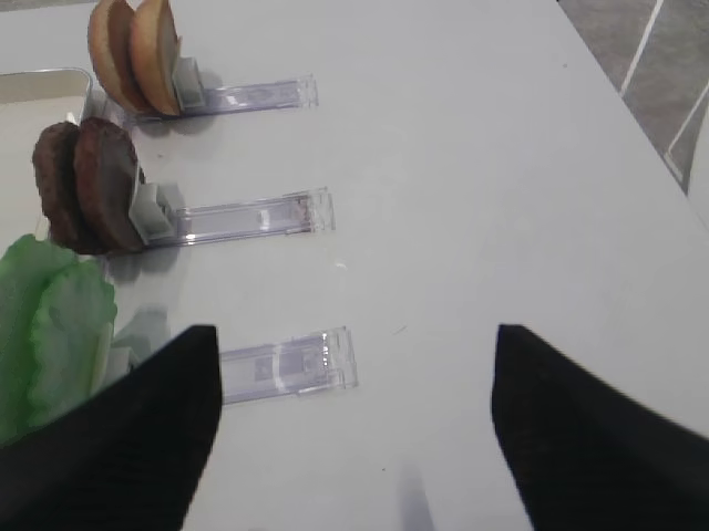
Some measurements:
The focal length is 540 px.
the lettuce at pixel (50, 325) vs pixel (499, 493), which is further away Pixel (499, 493), I'd say.
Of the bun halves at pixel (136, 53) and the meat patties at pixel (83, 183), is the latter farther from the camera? nope
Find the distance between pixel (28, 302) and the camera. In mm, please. Roughly 248 millimetres from the viewpoint.
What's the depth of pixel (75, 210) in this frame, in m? Around 0.335 metres.
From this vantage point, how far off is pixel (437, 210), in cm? The depth is 41.5 centimetres.
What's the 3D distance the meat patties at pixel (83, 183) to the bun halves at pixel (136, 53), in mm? Looks like 144 millimetres.
